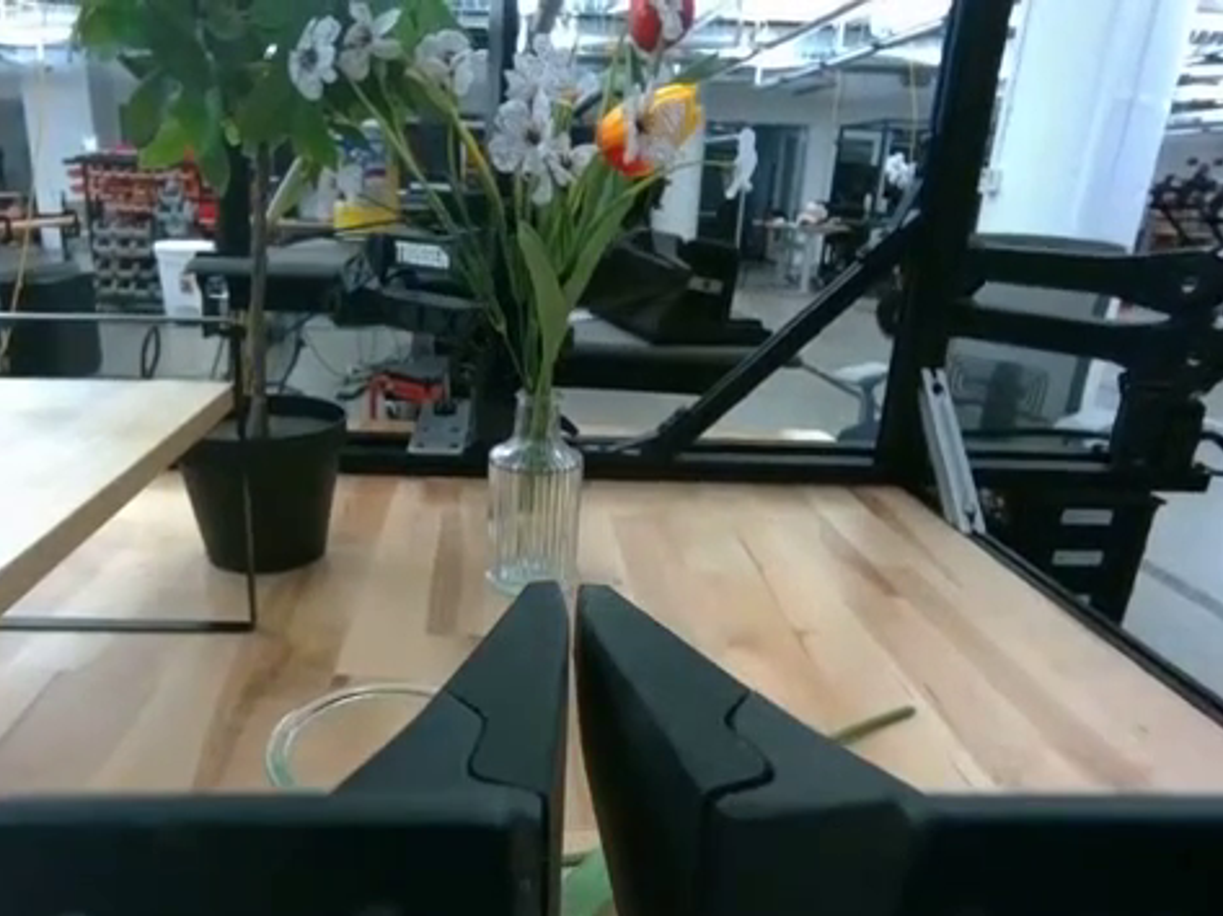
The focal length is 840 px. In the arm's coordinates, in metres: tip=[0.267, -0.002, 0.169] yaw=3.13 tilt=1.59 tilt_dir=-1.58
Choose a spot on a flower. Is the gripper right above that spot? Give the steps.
Flower: at (314, 53)
Spot straight below the gripper: below the image
Gap right in the image ≈ -0.104 m
Gap up in the image ≈ 0.365 m
Image right, in the arm's axes = (cos(yaw), sin(yaw)) = (cos(3.13), sin(3.13)) = (-1.000, 0.012)
Image up, in the arm's axes = (-sin(yaw), cos(yaw)) = (-0.012, -1.000)
Move = gap right × image right + gap up × image up = -0.104 × (-1.000, 0.012) + 0.365 × (-0.012, -1.000) = (0.100, -0.366) m
Goal = tip + move = (0.267, -0.002) + (0.100, -0.366) = (0.367, -0.368) m
Distance to move = √(0.100² + (-0.366)²) = 0.379 m
Lined up (within 0.02 m)? 0.379 ≥ 0.02, so no
